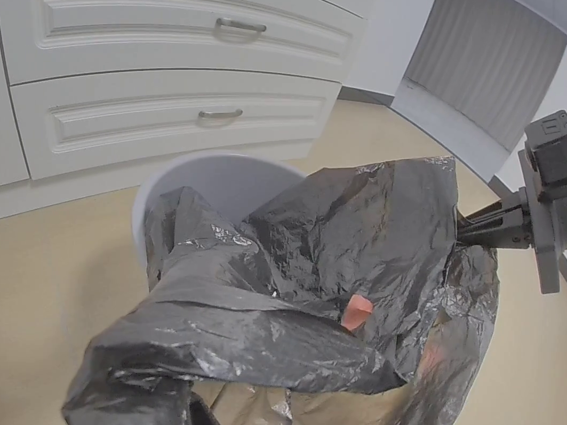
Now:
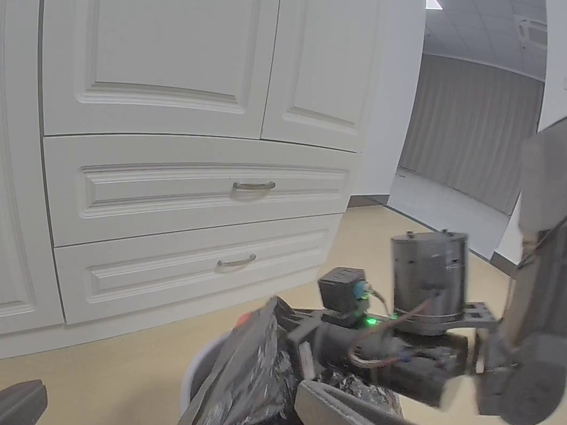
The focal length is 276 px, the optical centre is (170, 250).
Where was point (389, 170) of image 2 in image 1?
[395, 71]
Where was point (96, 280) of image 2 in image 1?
[60, 125]
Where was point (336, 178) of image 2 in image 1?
[337, 40]
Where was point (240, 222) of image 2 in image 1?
[225, 67]
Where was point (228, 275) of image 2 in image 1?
[211, 131]
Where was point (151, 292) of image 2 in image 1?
[124, 143]
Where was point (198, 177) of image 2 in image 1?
[175, 7]
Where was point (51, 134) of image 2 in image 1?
out of view
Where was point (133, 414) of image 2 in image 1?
[103, 270]
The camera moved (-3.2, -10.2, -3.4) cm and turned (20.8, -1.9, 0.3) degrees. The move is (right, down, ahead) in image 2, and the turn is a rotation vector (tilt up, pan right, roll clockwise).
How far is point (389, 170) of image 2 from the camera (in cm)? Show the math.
Same point in image 1: (395, 71)
Lens distortion: too large to triangulate
Depth ≈ 174.4 cm
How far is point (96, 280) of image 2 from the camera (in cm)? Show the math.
Same point in image 1: (60, 125)
Lens distortion: too large to triangulate
Depth ≈ 51.6 cm
